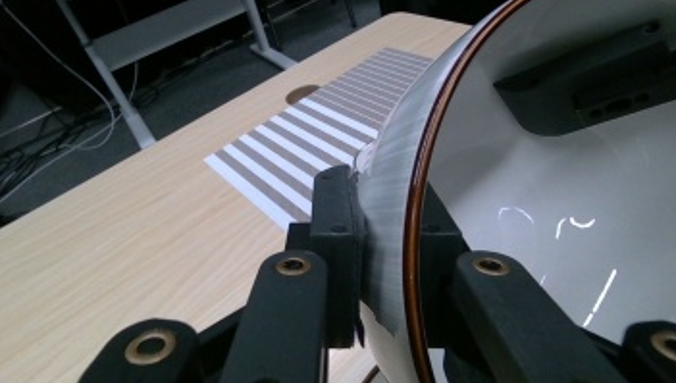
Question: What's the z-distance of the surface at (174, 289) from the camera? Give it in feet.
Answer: About 1.1 feet from the camera.

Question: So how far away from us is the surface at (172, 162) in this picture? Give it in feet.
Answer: The depth is 1.6 feet.

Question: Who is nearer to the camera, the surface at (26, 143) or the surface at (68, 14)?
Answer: Pretty sure it's the surface at (68, 14).

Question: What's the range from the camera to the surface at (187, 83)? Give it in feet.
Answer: The surface at (187, 83) sits about 7.1 feet away.

